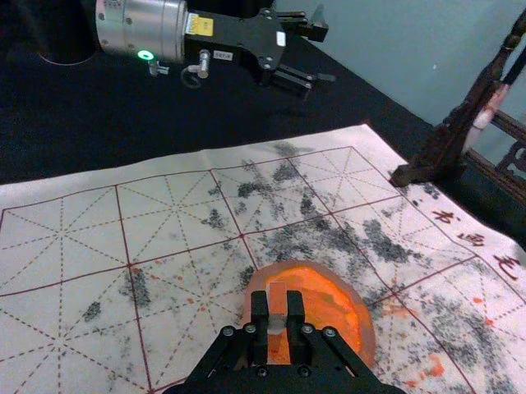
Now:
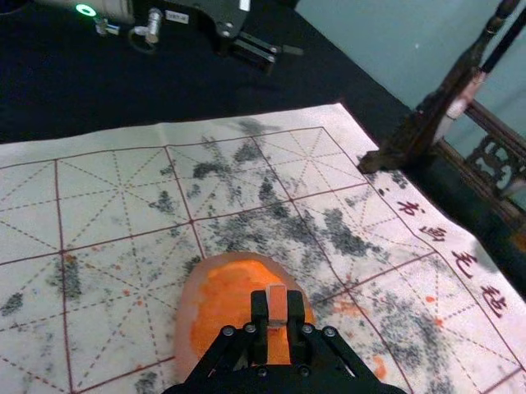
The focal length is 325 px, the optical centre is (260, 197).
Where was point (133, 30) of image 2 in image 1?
[186, 69]
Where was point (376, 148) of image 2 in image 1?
[406, 162]
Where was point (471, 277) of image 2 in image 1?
[516, 278]
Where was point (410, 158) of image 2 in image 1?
[440, 170]
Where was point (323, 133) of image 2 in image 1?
[353, 152]
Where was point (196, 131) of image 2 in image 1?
[236, 155]
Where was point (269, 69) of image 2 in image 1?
[305, 95]
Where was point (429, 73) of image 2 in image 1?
[449, 91]
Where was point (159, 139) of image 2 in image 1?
[204, 164]
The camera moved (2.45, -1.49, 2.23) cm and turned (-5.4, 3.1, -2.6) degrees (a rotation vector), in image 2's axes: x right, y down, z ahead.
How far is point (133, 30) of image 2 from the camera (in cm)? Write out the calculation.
In image 1: (186, 69)
Lens distortion: small
Without the rotation = (186, 69) rotated by (5.4, -3.1, 2.6) degrees = (171, 26)
Parallax in x = 171 − 133 = 38 px
Pixels from centre = 171 − 260 = -89 px
Depth = (focal length × move right − pixels from centre × move ahead) / parallax = (325 × 2.45 − (-89) × 2.23) / 38 = (796.25 − (-198.47)) / 38 = 994.72 / 38 = 26.2 cm
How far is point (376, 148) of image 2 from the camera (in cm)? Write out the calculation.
In image 1: (406, 162)
Lens distortion: small
Without the rotation = (406, 162) rotated by (5.4, -3.1, 2.6) degrees = (389, 138)
Parallax in x = 389 − 376 = 13 px
Pixels from centre = 389 − 260 = 129 px
Depth = (focal length × move right − pixels from centre × move ahead) / parallax = (325 × 2.45 − 129 × 2.23) / 13 = (796.25 − 287.67) / 13 = 508.58 / 13 = 39.1 cm
